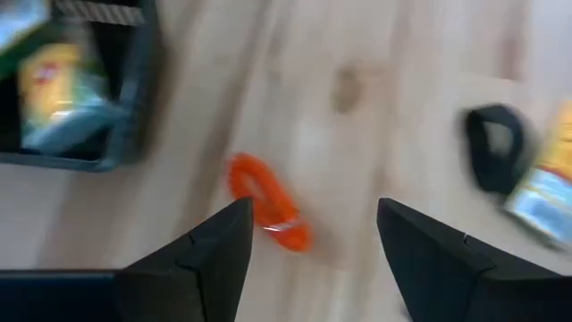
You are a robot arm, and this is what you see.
Query: How far from the camera would you say the point at 276,264 is, in centimetres?
Result: Roughly 16.6 centimetres
Query: Guess how far the point at 190,188 is from the lens. Measure in centimetres.
Result: Roughly 17.2 centimetres
Query: Which is nearer in depth, the point at 243,227 or the point at 281,207?
Result: The point at 243,227
Query: Am I right that the point at 55,74 is closer to the camera than the point at 211,181, or not? Return a boolean.
Result: True
